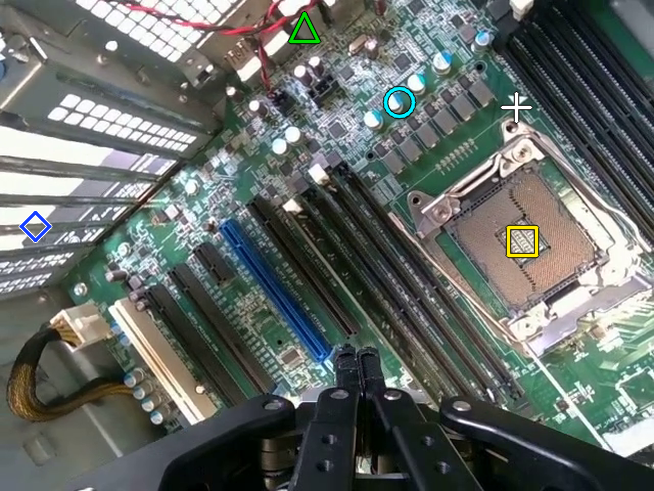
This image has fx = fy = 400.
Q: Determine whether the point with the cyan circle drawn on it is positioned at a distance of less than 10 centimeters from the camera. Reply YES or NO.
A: NO
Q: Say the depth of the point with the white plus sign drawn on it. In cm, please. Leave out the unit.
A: 19.1
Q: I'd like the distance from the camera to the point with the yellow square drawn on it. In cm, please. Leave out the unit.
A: 19.6
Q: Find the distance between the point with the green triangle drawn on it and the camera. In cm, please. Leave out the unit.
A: 19.0
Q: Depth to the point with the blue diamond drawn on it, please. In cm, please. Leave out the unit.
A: 18.6
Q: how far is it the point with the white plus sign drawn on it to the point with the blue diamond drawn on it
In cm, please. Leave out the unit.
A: 23.5
